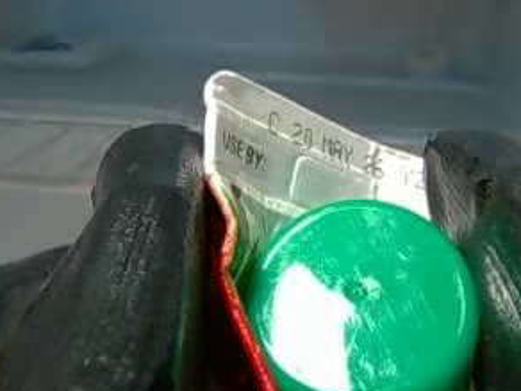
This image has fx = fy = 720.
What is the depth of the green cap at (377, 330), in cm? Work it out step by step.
Physical span ≈ 2.2 cm
Edges: (271, 369), (473, 296)
Apparent span = √((473 − 271)² + (369 − 296)²) = 215 px
Depth = focal length × physical span ÷ apparent span = 720 × 2.2 ÷ 215 = 7.4 cm
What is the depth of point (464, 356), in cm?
7.2
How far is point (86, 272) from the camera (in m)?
0.06
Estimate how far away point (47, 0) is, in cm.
47.7
